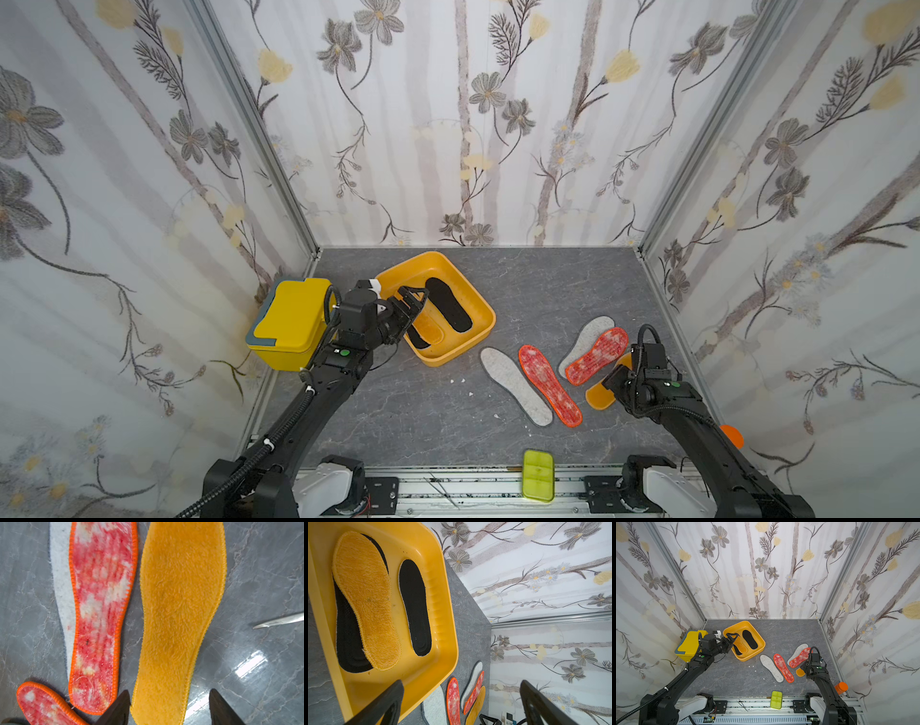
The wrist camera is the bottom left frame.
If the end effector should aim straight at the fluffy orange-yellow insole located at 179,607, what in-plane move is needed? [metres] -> 0.010 to the right, then 0.053 up
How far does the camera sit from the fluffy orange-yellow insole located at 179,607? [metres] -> 0.114
